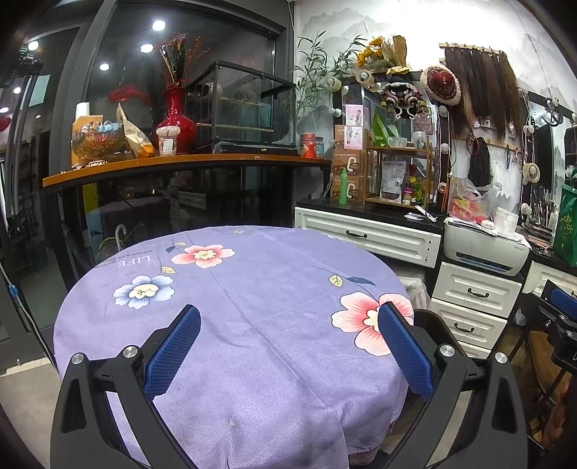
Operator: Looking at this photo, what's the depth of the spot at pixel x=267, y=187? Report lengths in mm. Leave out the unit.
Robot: 1813
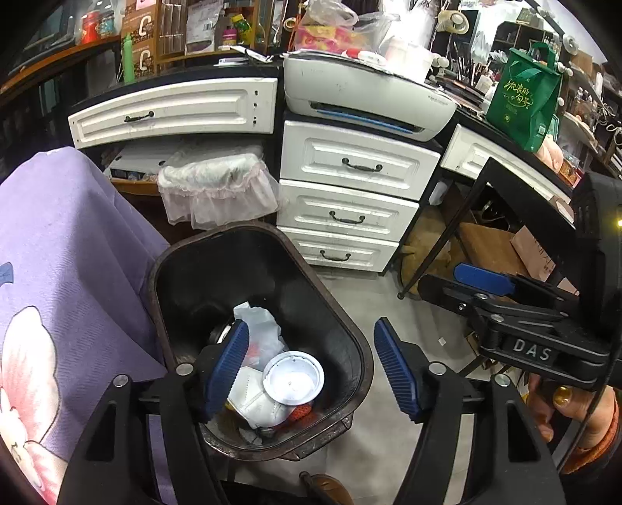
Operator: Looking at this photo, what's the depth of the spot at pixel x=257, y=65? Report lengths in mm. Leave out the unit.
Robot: 414
